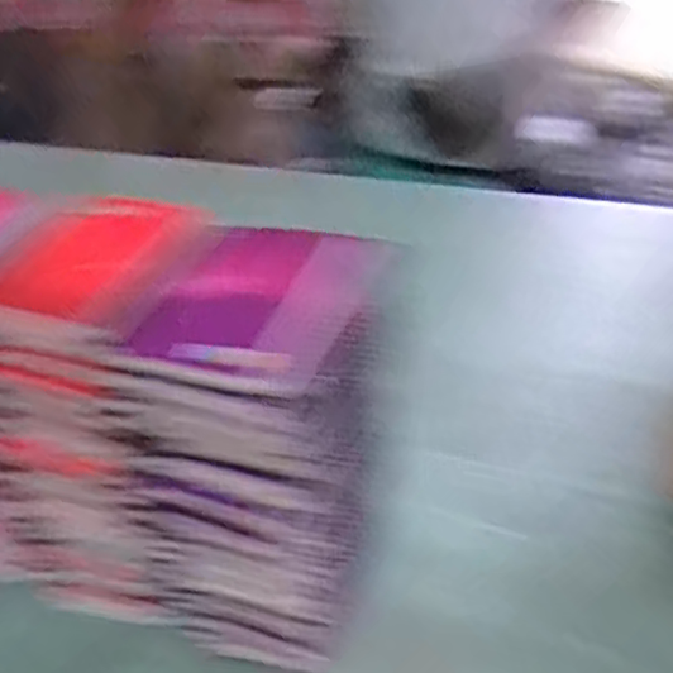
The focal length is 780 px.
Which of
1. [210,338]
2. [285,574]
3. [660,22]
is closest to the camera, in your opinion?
[210,338]

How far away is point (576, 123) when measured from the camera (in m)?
1.99

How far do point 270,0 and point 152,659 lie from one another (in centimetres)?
218.2

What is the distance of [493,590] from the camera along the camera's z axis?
0.56 meters

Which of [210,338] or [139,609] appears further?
[139,609]

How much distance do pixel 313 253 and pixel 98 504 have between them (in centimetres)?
21.2

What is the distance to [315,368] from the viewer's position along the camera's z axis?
0.38 meters

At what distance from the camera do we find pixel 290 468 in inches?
15.87

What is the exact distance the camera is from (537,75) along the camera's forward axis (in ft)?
6.17

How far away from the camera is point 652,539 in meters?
0.60

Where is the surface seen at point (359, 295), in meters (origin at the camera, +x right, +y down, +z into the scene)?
(0.011, -0.020, 0.412)

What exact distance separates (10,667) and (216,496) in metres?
0.27

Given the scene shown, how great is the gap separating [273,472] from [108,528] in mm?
164

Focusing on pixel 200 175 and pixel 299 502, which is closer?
pixel 299 502

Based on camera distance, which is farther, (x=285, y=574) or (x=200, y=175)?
(x=200, y=175)

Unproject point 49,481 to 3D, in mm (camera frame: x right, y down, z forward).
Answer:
(-186, 94, 487)

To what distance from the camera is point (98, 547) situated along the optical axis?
530 millimetres

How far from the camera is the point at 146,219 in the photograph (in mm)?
485

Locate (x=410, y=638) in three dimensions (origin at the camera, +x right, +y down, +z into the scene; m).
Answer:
(0.051, 0.206, 0.520)

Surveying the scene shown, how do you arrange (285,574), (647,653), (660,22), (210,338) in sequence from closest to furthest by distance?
(210,338) < (285,574) < (647,653) < (660,22)

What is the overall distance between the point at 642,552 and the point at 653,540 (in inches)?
0.57

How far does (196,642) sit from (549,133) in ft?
5.61

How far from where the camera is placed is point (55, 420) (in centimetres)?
45.8
